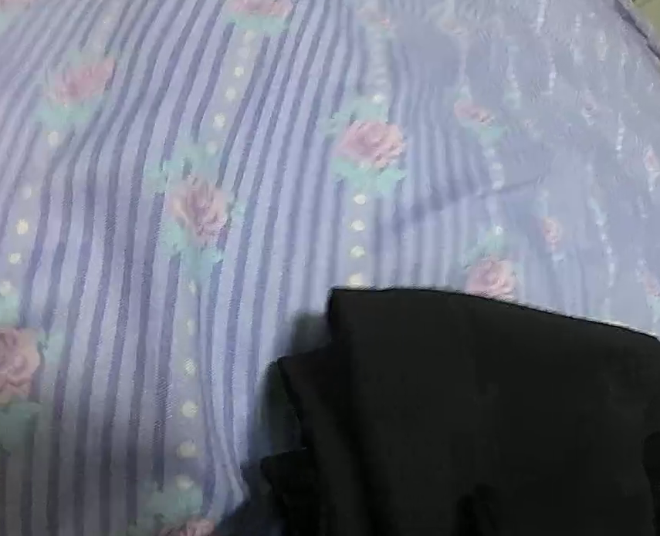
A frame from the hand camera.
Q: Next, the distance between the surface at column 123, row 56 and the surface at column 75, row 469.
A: 0.119 m
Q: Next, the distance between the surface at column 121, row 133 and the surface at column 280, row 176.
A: 0.048 m
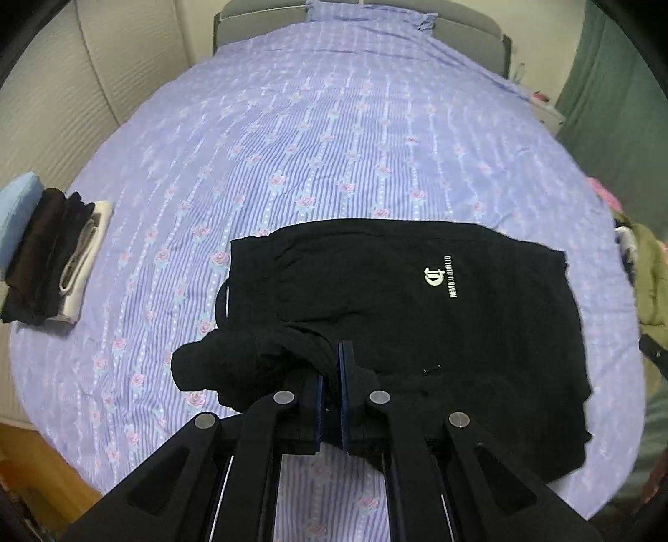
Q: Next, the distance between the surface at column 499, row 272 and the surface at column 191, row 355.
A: 0.349 m
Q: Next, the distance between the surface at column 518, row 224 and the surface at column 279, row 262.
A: 0.375 m
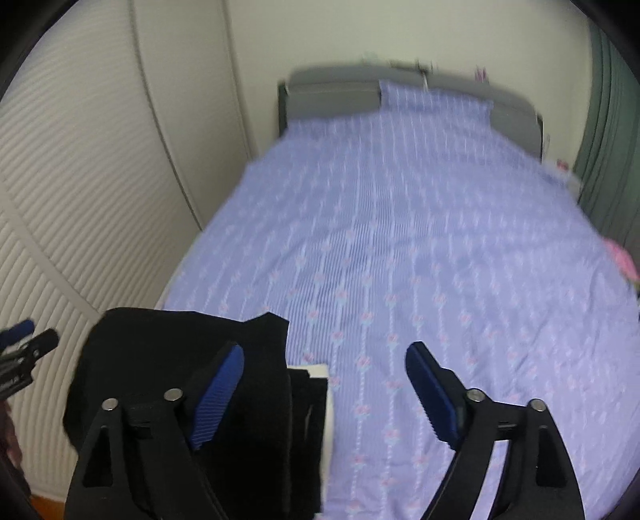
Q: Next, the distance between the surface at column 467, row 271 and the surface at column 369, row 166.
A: 0.549 m
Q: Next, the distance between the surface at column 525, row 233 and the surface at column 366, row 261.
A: 0.511 m
